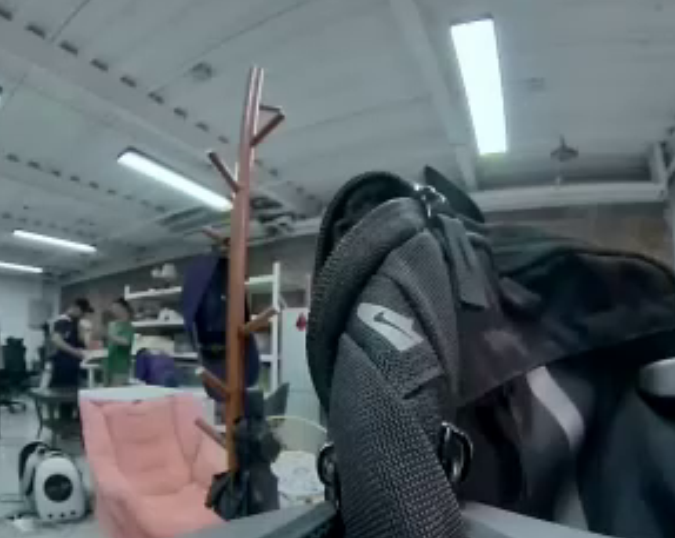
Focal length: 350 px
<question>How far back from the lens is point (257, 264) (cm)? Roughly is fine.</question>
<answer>493 cm</answer>
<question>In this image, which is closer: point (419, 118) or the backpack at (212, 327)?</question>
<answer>the backpack at (212, 327)</answer>
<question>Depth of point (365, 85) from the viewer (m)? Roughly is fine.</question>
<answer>2.50 m</answer>
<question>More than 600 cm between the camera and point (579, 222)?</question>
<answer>no</answer>
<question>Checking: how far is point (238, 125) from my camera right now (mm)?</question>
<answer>3015 mm</answer>
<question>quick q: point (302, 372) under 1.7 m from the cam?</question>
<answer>no</answer>
